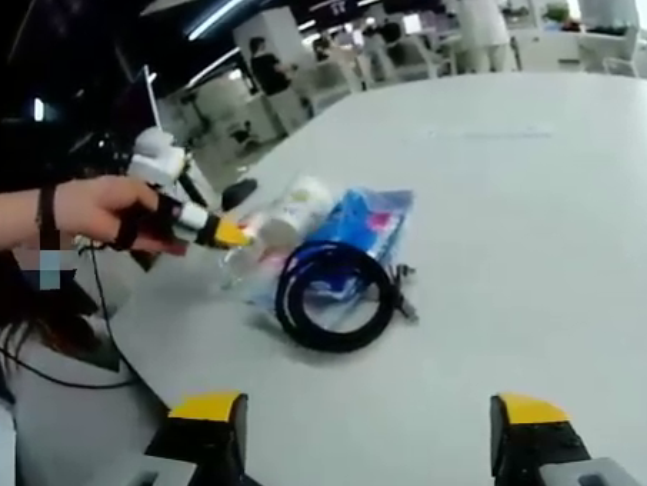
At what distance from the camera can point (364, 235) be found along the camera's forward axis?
33.2 centimetres

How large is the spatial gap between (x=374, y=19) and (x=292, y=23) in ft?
4.95

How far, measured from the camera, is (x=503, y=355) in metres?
0.18

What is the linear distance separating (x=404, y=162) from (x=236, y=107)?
4.52 m

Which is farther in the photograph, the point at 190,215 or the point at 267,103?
the point at 267,103

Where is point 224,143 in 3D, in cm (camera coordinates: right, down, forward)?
(-159.7, -157.2, 447.0)

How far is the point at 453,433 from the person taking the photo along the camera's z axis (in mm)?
159

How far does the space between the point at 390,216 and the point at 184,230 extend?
246 millimetres

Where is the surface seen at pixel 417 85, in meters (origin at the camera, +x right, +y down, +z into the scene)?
(0.324, -0.577, 0.950)

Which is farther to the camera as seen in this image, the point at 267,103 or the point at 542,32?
the point at 267,103

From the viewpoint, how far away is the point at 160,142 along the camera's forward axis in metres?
0.33

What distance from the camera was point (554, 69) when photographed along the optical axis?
2.00 metres

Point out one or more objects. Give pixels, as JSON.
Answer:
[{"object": "cable", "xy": [334, 293]}]

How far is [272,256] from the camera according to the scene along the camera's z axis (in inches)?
16.40

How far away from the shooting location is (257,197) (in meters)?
0.62

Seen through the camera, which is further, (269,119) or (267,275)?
(269,119)

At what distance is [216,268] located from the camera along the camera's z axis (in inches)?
18.36

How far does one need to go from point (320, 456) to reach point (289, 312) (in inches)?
5.07
